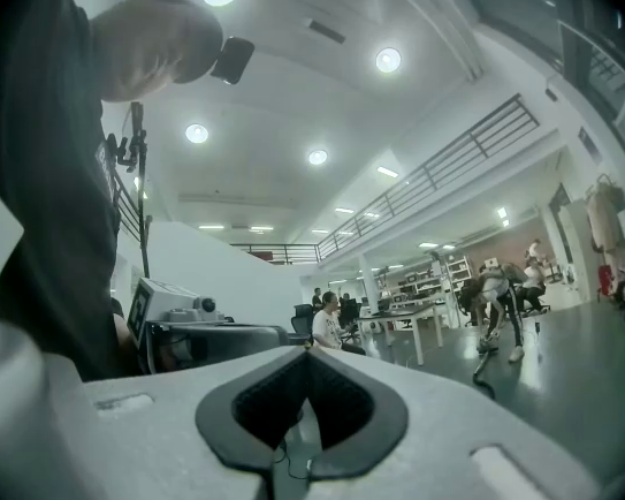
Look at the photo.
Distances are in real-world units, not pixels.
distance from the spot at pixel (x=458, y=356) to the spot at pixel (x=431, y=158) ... 400 cm.
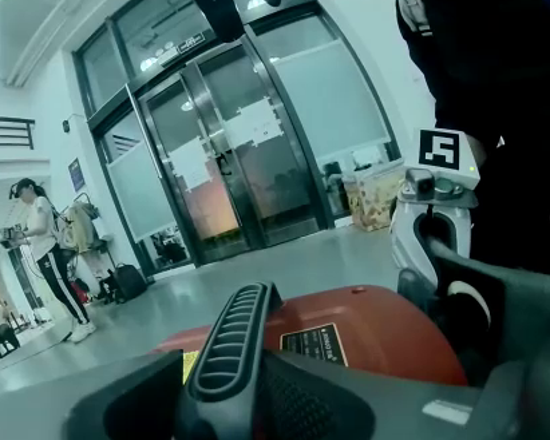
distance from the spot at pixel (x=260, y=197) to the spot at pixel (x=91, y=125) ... 286 cm.
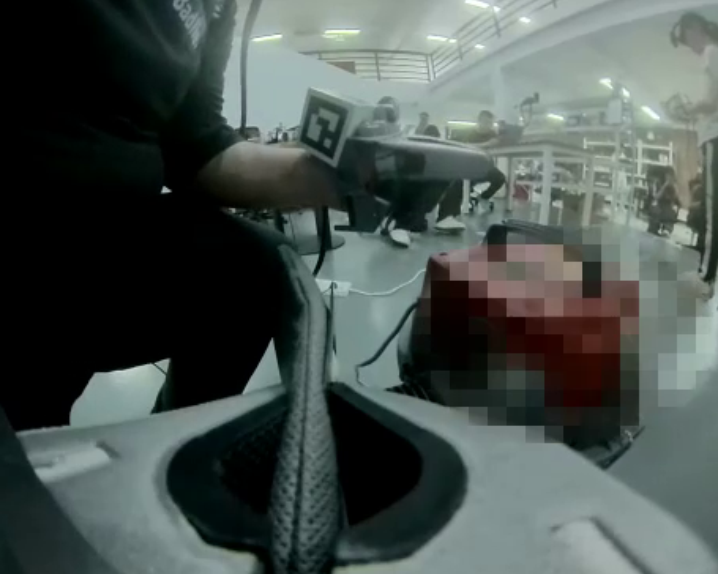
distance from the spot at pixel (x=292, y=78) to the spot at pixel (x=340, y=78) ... 93 cm.
